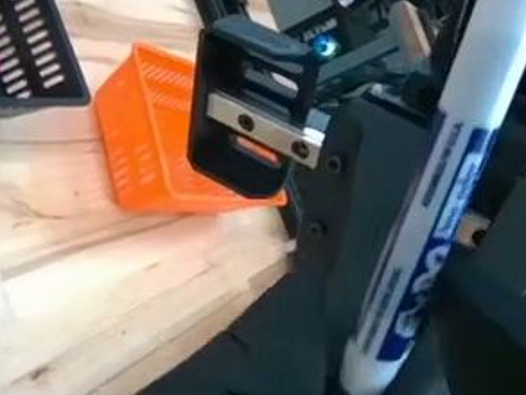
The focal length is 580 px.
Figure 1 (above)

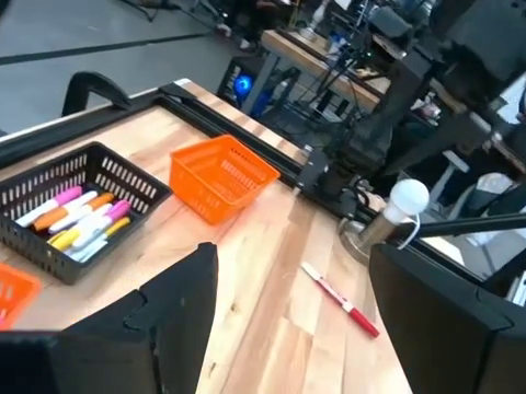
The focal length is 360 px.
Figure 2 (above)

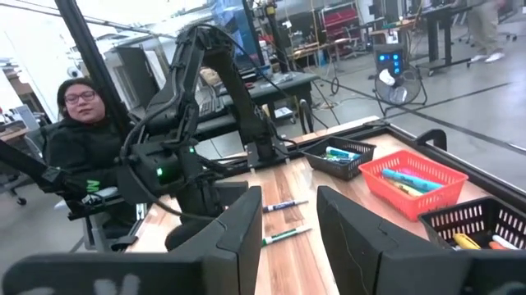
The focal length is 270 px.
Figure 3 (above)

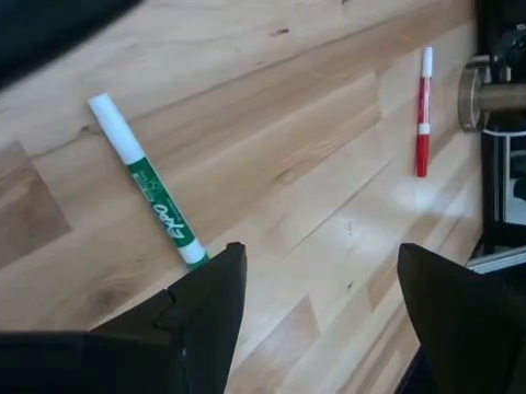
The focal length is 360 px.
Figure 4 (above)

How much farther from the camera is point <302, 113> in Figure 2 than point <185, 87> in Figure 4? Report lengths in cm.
286.9 cm
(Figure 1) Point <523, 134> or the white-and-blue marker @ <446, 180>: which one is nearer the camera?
The white-and-blue marker @ <446, 180>
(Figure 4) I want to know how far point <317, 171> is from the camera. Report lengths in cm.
26.3 cm
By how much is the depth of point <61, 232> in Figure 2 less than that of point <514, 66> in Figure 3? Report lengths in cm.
304.5 cm
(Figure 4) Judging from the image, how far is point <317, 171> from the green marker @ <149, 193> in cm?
13.3 cm
